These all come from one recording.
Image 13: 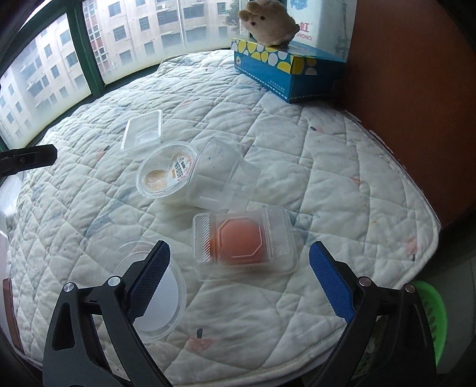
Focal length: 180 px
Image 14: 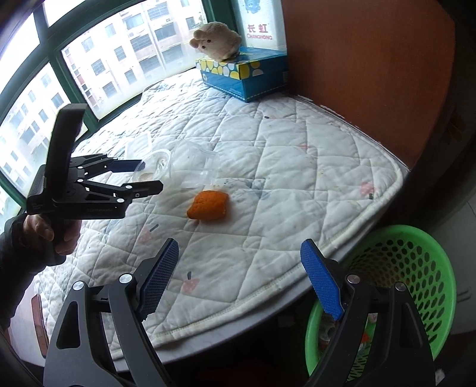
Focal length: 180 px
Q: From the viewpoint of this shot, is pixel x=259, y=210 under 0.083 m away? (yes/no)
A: No
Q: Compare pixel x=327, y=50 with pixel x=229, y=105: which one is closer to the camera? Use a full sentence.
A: Looking at pixel x=327, y=50 and pixel x=229, y=105, what sits nearer the lens is pixel x=327, y=50.
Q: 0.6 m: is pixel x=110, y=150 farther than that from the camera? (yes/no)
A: No
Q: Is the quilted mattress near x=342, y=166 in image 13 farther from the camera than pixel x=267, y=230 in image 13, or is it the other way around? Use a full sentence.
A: Out of the quilted mattress near x=342, y=166 in image 13 and pixel x=267, y=230 in image 13, the one further from the camera is the quilted mattress near x=342, y=166 in image 13.
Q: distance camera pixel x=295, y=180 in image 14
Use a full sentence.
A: Pixel x=295, y=180 in image 14 appears at a camera distance of 0.217 m.
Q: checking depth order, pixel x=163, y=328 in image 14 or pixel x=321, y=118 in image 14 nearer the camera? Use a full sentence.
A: Between pixel x=163, y=328 in image 14 and pixel x=321, y=118 in image 14, the one closer to the camera is pixel x=163, y=328 in image 14.
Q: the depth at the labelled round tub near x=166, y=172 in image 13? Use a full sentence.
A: The distance from the camera to the labelled round tub near x=166, y=172 in image 13 is 0.184 m.
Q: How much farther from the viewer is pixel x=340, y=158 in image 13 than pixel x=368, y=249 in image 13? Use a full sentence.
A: Along the depth axis, pixel x=340, y=158 in image 13 lies beyond pixel x=368, y=249 in image 13 by 0.066 m.
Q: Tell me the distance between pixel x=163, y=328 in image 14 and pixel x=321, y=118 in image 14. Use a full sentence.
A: Pixel x=321, y=118 in image 14 lies at a distance from pixel x=163, y=328 in image 14 of about 0.375 m.
